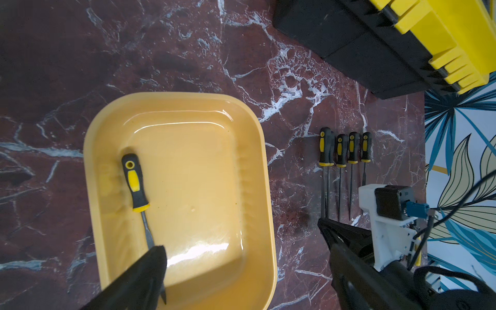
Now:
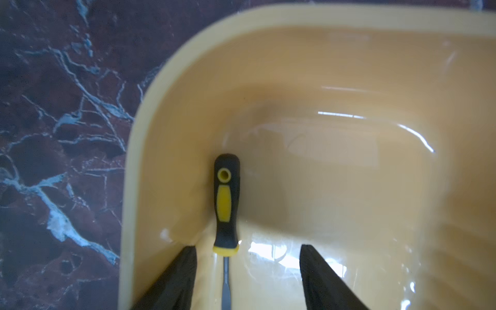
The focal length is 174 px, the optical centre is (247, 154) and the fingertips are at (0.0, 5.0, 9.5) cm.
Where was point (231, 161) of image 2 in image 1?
[132, 156]
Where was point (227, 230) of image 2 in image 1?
[139, 194]
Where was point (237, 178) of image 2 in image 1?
[138, 165]
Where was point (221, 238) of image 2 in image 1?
[136, 200]
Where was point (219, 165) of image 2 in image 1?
[125, 159]
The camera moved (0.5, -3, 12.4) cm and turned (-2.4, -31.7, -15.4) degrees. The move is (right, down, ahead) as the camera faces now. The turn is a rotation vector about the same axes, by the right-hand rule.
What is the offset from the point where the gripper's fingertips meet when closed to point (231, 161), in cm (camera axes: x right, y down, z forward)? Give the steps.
Same point in image 1: (132, 156)
Lens distortion: small, but non-square pixels can throw off triangulation
Depth by eye ≈ 10.3 cm
Right of the camera = (x - centre x) · depth / focal length = (231 - 247) · 10.3 / 174 = -0.9 cm
Down from the camera = (y - centre y) · depth / focal length = (161 - 154) · 10.3 / 174 = 0.4 cm
From the fingertips = (right, down, depth) - fingertips = (-0.9, 0.4, 10.3) - (0.0, 5.0, 9.5) = (-0.9, -4.6, 0.8) cm
Between the fingers? no
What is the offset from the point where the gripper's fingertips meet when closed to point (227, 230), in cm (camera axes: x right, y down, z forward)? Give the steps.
Same point in image 1: (139, 194)
Lens distortion: small
Corrected for the turn = (139, 194) rotated by (2.4, 31.7, 15.4) degrees = (241, 167)
Disparity in y = 167 - 230 = -63 px
Pixels from centre = 167 - 154 = 13 px
Depth = (focal length · move down - pixels from centre · move ahead) / disparity = (174 · (-3) - 13 · 12.4) / (-63) = (-522 - 161.2) / (-63) = -683.2 / (-63) = 10.8 cm
Right of the camera ≈ -1.3 cm
Down from the camera ≈ 4.4 cm
From the fingertips = (right, down, depth) - fingertips = (-1.3, 4.4, 10.8) - (0.0, 5.0, 9.5) = (-1.3, -0.6, 1.3) cm
Between the fingers? maybe
